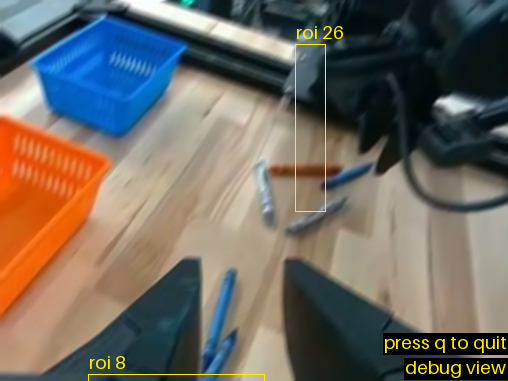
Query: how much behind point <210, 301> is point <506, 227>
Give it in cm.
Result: approximately 17.3 cm
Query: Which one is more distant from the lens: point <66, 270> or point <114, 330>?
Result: point <66, 270>
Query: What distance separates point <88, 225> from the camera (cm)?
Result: approximately 39.2 cm
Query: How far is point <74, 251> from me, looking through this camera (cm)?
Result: approximately 36.8 cm
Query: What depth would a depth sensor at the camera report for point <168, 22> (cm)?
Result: approximately 69.1 cm
